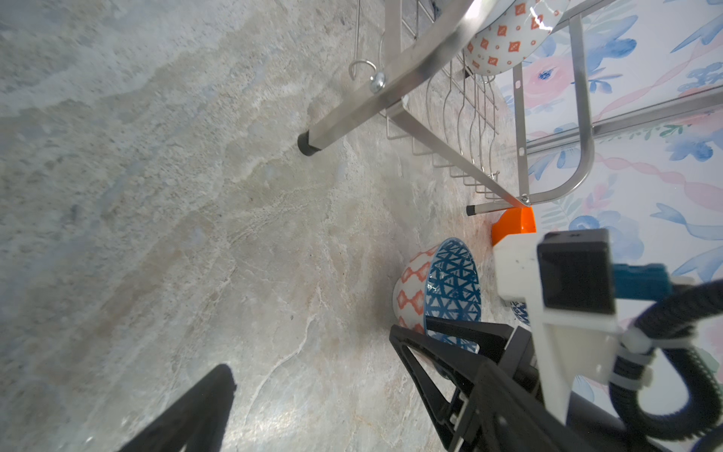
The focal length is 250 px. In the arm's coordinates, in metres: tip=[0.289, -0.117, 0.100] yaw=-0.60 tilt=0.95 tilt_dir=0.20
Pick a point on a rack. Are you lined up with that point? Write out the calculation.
Rack: pixel (430, 61)
Spot straight below the gripper: (258, 333)
Error right in the image ≈ 0.024 m
Error up in the image ≈ 0.122 m
Image right, in the arm's axes = (cos(yaw), sin(yaw)) = (cos(-0.60), sin(-0.60)) = (0.825, -0.565)
Image up, in the arm's axes = (-sin(yaw), cos(yaw)) = (0.565, 0.825)
Move = error right * image right + error up * image up = 0.024 * (0.825, -0.565) + 0.122 * (0.565, 0.825) = (0.089, 0.087) m
New position = tip + move = (0.289, -0.117) + (0.089, 0.087) = (0.378, -0.030) m
Distance to move = sqrt(0.089^2 + 0.087^2) = 0.124 m
Lined up (within 0.02 m)? 0.124 >= 0.02, so no
